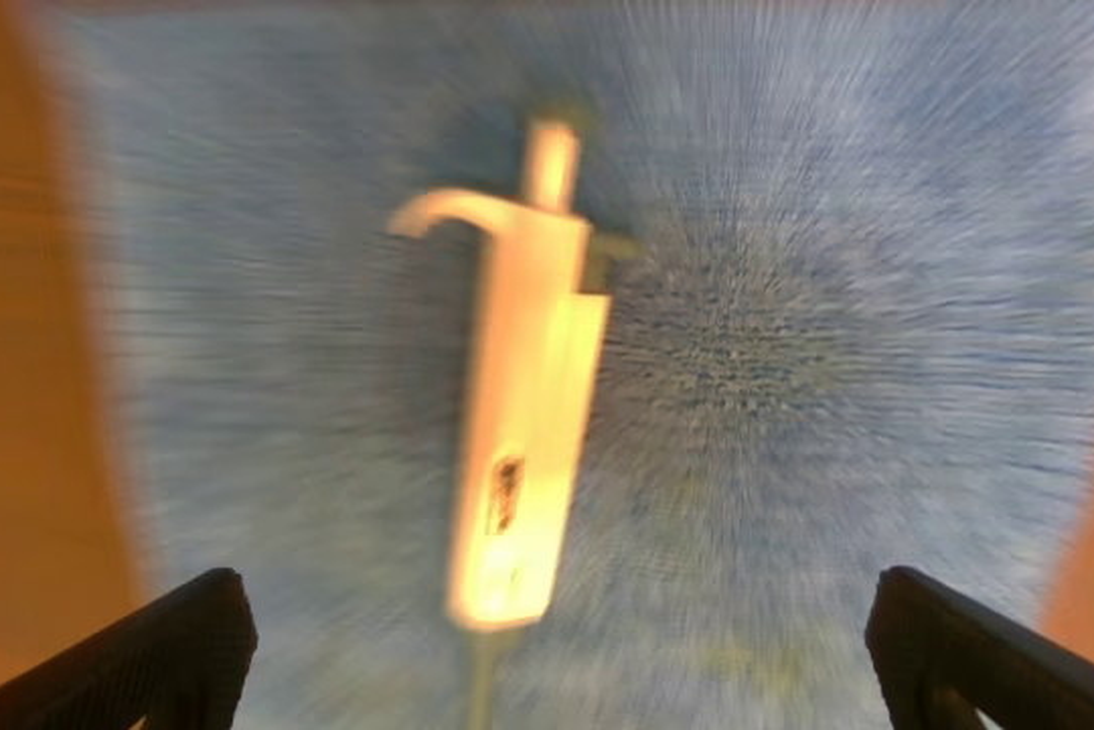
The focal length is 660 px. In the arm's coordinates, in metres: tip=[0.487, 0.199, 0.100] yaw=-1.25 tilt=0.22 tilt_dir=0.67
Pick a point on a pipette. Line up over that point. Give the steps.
Pipette: at (521, 414)
Where the gripper would land: (592, 399)
Error right in the image ≈ -0.018 m
Error up in the image ≈ -0.001 m
Image right, in the arm's axes = (cos(yaw), sin(yaw)) = (cos(-1.25), sin(-1.25)) = (0.315, -0.949)
Image up, in the arm's axes = (-sin(yaw), cos(yaw)) = (0.949, 0.315)
Move = error right × image right + error up × image up = -0.018 × (0.315, -0.949) + (-0.001) × (0.949, 0.315) = (-0.007, 0.017) m
Goal = tip + move = (0.487, 0.199) + (-0.007, 0.017) = (0.480, 0.216) m
Length of the move = √((-0.007)² + 0.017²) = 0.018 m
Already lined up (within 0.02 m)? 0.018 < 0.02, so yes
